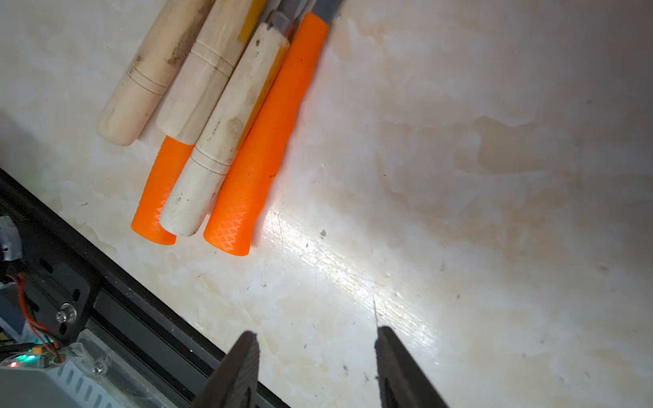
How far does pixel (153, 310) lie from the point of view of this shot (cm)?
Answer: The camera is 21.5cm from pixel (153, 310).
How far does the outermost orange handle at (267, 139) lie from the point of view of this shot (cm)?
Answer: The camera is 16.6cm from the outermost orange handle at (267, 139).
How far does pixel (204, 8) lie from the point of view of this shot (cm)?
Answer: The camera is 15.7cm from pixel (204, 8).
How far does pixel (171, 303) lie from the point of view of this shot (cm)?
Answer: The camera is 21.3cm from pixel (171, 303).
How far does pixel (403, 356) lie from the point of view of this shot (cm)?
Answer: The camera is 8.2cm from pixel (403, 356).
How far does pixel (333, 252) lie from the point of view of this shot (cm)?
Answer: The camera is 18.2cm from pixel (333, 252).
